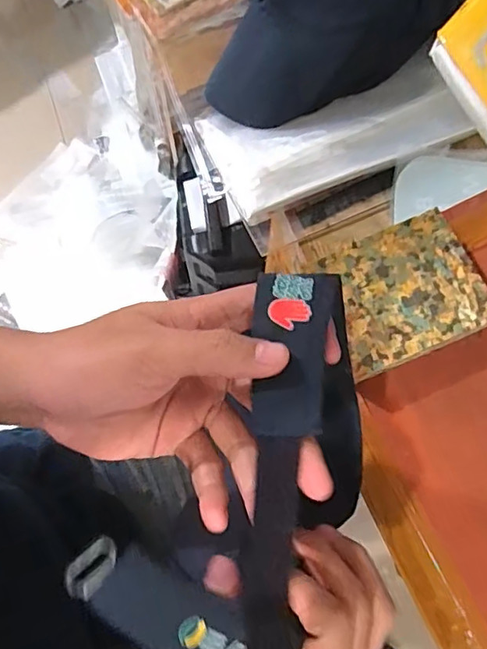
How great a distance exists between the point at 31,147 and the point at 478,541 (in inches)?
61.95

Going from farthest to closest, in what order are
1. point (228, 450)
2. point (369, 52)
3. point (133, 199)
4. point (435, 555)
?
point (133, 199) → point (369, 52) → point (435, 555) → point (228, 450)

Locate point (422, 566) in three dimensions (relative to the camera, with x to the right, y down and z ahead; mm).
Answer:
(144, 194, 419)

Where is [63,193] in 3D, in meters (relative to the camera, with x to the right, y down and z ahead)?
(-0.485, -0.348, 1.474)

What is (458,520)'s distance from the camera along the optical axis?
16.53 inches

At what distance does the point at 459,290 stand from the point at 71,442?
0.33 m

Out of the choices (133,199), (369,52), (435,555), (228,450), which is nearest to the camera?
(228,450)

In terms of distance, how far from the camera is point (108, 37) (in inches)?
63.51

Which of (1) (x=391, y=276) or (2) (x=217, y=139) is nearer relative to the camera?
(1) (x=391, y=276)

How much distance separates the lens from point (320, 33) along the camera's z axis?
1.931 ft

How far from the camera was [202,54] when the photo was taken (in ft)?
2.50

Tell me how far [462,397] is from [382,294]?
0.11 metres

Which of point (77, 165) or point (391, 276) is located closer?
point (391, 276)

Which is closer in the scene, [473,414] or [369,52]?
[473,414]

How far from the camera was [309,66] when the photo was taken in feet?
2.01

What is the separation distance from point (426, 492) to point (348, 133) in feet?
1.38

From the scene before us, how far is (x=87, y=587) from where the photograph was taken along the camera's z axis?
0.696 feet

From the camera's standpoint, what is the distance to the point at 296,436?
0.25 meters

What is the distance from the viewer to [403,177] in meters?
0.65

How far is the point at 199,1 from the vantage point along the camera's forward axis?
72.0 cm

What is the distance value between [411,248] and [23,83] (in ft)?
5.04

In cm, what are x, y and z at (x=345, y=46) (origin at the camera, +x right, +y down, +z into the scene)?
(10.9, -29.5, 60.3)

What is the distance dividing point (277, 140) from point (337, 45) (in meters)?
0.11
